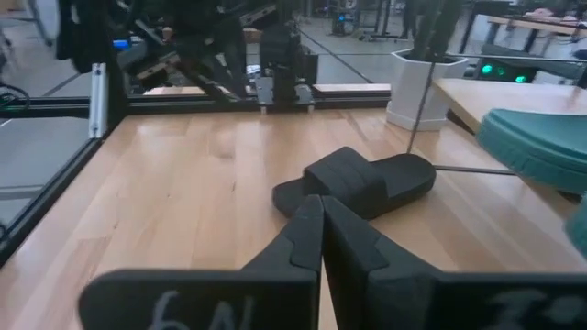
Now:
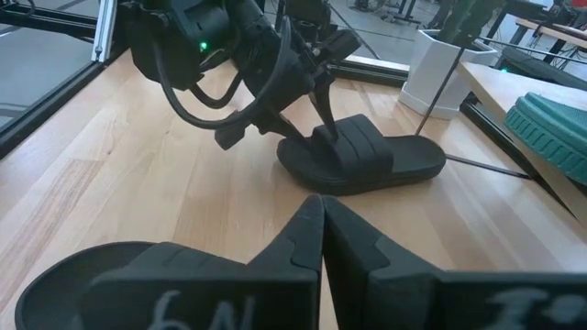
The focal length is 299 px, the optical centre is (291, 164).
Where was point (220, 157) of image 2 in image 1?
[221, 211]
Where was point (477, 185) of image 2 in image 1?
[477, 192]
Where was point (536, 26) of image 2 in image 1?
[507, 20]
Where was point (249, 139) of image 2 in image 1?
[245, 189]
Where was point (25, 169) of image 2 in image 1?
[37, 258]
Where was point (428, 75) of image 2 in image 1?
[409, 93]
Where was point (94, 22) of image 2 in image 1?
[87, 101]
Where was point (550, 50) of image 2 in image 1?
[528, 39]
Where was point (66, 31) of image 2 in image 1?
[64, 114]
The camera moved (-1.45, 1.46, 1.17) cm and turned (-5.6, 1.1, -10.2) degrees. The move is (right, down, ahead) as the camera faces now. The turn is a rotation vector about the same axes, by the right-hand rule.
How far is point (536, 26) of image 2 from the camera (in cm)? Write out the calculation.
Same point in image 1: (507, 20)
Lens distortion: small
Without the rotation = (507, 20) rotated by (5.6, -1.1, 10.2) degrees = (534, 27)
Disparity in x = 534 − 536 = -2 px, too small to triangulate
Depth ≈ 316.6 cm
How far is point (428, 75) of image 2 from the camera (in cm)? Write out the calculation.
Same point in image 1: (409, 93)
Lens distortion: small
Without the rotation = (409, 93) rotated by (5.6, -1.1, 10.2) degrees = (419, 84)
Disparity in x = 419 − 428 = -9 px, too small to triangulate
Depth ≈ 56.7 cm
